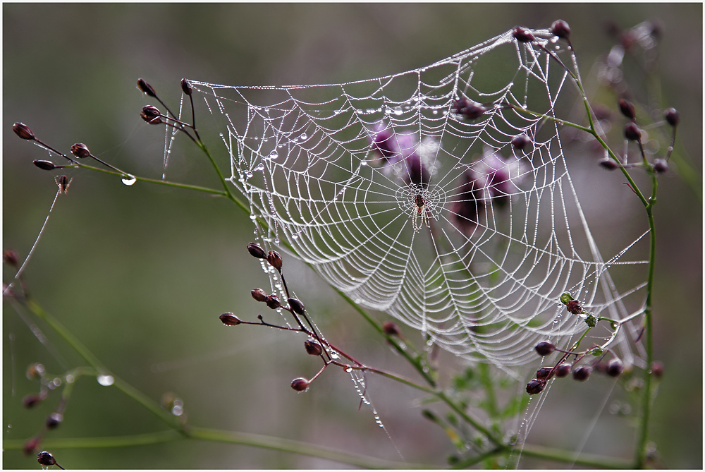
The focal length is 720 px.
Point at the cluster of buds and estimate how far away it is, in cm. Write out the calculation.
Pixel: (569, 367)
Endpoints: (536, 370), (622, 362)
Size in the image = sqrt((622 - 536)**2 + (370 - 362)**2) = 86 px
Real size ~ 2.1 cm
Distance = focal length * real size / size in the image = 720 * 2.1 / 86 = 17.6 cm
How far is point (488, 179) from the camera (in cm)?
23.1
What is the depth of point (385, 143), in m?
0.233
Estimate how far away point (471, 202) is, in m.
0.240
